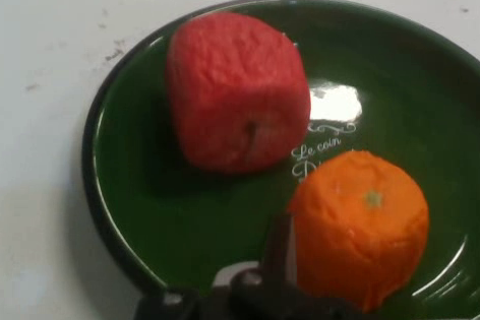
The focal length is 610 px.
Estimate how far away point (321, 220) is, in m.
0.245
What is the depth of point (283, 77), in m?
0.279
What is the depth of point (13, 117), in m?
0.318
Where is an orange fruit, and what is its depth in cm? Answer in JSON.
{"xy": [359, 226], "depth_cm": 24.5}
